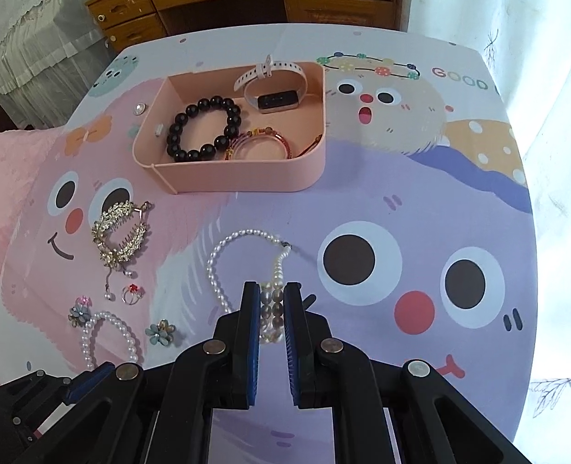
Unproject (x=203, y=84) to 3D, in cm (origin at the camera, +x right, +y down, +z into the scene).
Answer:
(-9.1, -16.5, 27.7)

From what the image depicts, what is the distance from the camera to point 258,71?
0.235 m

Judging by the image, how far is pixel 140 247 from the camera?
0.244 meters

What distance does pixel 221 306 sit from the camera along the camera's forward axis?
0.704 ft

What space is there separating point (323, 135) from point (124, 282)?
0.722 ft

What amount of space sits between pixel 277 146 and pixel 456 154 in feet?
0.592

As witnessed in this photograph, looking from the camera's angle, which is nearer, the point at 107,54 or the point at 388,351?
the point at 388,351

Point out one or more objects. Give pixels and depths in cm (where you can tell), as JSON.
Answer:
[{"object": "small-pearl necklace", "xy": [218, 275]}, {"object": "watch", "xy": [276, 91], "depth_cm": 28.4}, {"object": "cartoon-print mat", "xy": [395, 202], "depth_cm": 22.8}, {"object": "black bead bracelet", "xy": [204, 130]}, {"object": "pink box", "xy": [239, 179], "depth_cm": 22.9}, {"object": "red cord bracelet", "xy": [262, 142]}]

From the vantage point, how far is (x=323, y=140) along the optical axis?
0.207 meters

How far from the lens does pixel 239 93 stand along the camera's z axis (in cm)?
29.0

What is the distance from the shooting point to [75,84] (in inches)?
39.63

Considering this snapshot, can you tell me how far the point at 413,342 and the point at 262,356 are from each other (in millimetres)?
114

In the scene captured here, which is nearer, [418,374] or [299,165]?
[418,374]

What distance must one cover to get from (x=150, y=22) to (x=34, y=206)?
0.931 meters

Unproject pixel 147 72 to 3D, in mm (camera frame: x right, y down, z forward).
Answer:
(-221, -259, 364)

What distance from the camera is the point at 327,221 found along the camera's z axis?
23.0 centimetres

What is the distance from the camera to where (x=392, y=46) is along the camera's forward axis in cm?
31.1

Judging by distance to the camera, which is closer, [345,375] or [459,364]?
[345,375]
